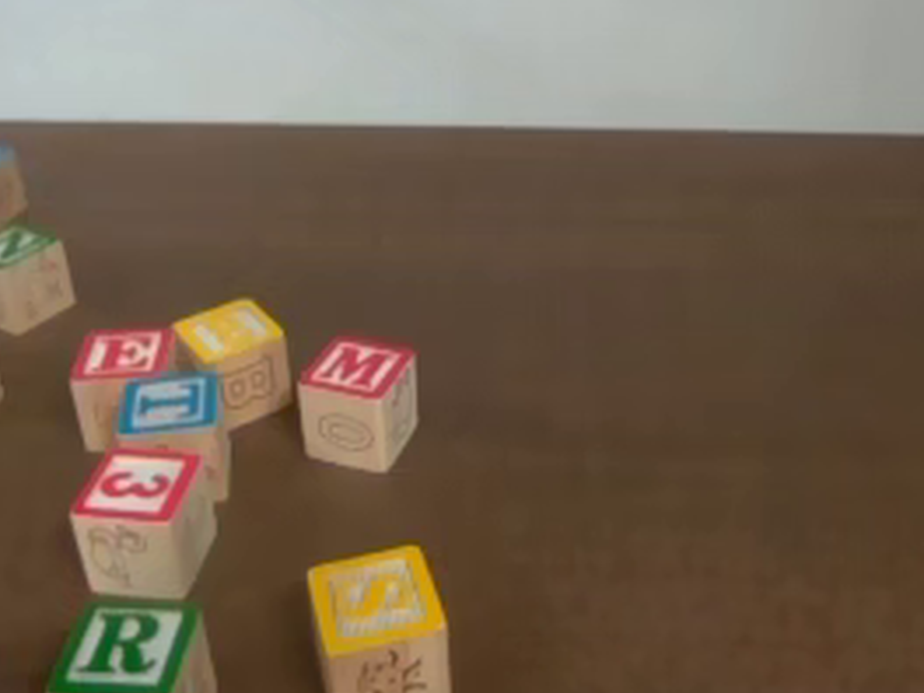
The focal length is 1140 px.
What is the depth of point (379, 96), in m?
0.626
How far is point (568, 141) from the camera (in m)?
0.613
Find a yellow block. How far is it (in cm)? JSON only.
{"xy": [376, 596], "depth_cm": 28.9}
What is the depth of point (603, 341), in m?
0.445
